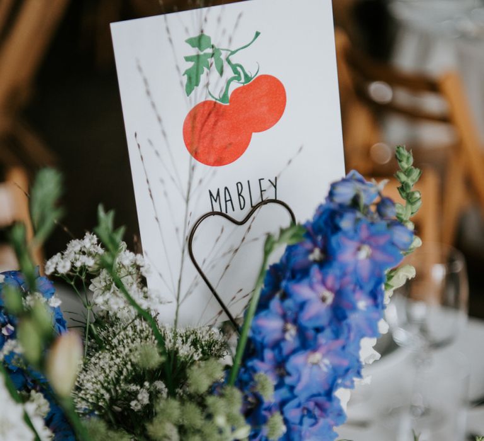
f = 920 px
Q1. I need the length of the wine glass @ x=428, y=330.
A1. 20.9 centimetres

Q2. Is the breadth of the blue delphinium flower @ x=321, y=312 smaller than 20 centimetres?
A2. yes

Q3. Does the wine glass @ x=428, y=330 measure less than 10 centimetres from side to side?
A3. yes

Q4. How far into the scene is the blue delphinium flower @ x=321, y=312, counting from the camera?
A4. 49.4 centimetres

Q5. The wine glass @ x=428, y=330 to the blue delphinium flower @ x=321, y=312, how far?
A5. 55.2 centimetres

